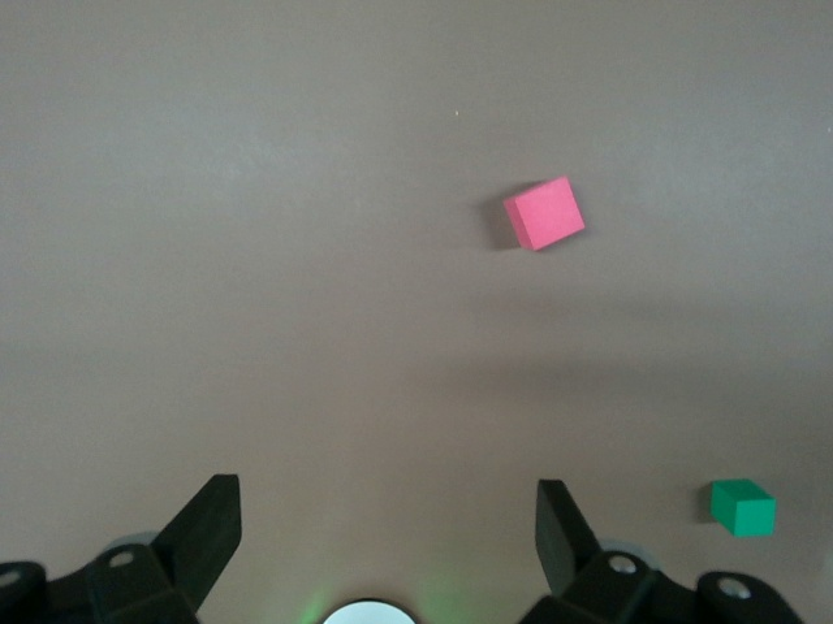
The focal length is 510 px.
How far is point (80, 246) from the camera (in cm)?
58.0
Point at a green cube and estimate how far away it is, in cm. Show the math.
Pixel: (742, 506)
Endpoints: (743, 480), (743, 536)
Size in the image = 536 - 480 = 56 px
Actual size ≈ 6.9 cm
Depth = focal length · actual size / size in the image = 510 · 6.9 / 56 = 62.8 cm
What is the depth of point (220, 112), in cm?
55.6
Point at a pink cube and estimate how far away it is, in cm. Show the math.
Pixel: (544, 215)
Endpoints: (514, 227), (576, 202)
Size in the image = √((576 - 514)² + (227 - 202)²) = 67 px
Actual size ≈ 6.8 cm
Depth = focal length · actual size / size in the image = 510 · 6.8 / 67 = 51.8 cm
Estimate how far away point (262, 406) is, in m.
0.624
